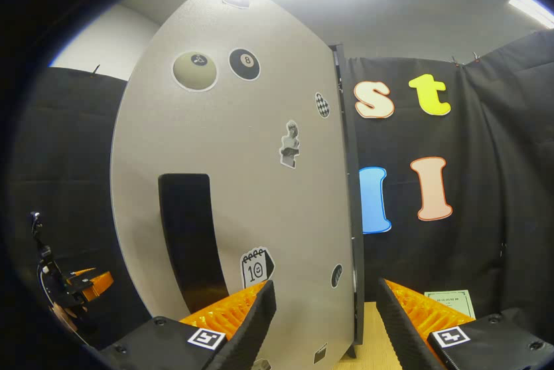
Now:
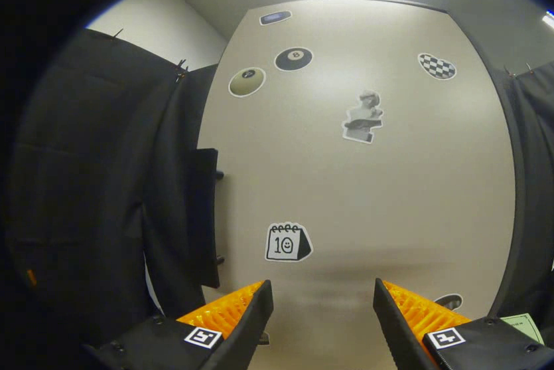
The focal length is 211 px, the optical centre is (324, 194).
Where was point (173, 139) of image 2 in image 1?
hidden
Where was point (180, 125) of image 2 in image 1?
hidden
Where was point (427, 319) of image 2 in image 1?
on the gripper
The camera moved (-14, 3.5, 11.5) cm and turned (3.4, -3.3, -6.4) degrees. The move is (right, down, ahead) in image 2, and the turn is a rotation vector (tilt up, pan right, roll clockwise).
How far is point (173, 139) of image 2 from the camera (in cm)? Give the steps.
Same point in image 1: hidden, so can't triangulate
Depth by eye ≈ 64.1 cm
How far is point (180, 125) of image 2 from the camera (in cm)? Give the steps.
Same point in image 1: hidden, so can't triangulate
Depth by eye ≈ 65.0 cm
